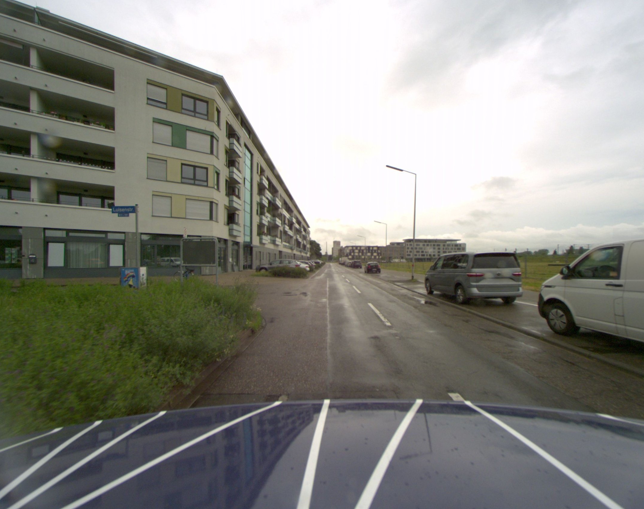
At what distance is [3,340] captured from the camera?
10.1 ft

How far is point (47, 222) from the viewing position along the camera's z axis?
18.0 meters

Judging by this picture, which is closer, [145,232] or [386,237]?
[145,232]

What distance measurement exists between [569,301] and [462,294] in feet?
14.1

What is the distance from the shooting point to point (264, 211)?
135ft

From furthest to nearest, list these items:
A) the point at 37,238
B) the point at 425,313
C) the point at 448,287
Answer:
the point at 37,238 → the point at 448,287 → the point at 425,313

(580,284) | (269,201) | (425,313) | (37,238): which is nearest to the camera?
(580,284)

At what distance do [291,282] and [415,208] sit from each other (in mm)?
11038

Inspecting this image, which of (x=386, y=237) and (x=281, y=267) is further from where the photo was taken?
(x=386, y=237)

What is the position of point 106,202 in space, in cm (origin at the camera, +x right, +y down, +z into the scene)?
(-1693, -403, 2201)

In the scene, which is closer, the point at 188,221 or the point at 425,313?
the point at 425,313

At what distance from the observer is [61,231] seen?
18.5m

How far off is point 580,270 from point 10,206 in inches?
1064

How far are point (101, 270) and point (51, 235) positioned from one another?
348 cm

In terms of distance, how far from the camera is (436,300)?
11.3 meters

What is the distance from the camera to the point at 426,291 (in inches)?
506

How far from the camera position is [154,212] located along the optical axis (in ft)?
69.9

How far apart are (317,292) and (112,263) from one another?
1618 cm

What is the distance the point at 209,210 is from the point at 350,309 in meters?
18.6

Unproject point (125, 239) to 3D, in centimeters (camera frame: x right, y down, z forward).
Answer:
(-1427, -110, 2021)

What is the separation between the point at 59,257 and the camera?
1860 centimetres

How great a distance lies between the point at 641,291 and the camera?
160 inches

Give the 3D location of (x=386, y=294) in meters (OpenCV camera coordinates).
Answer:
(3.10, 1.91, 12.94)
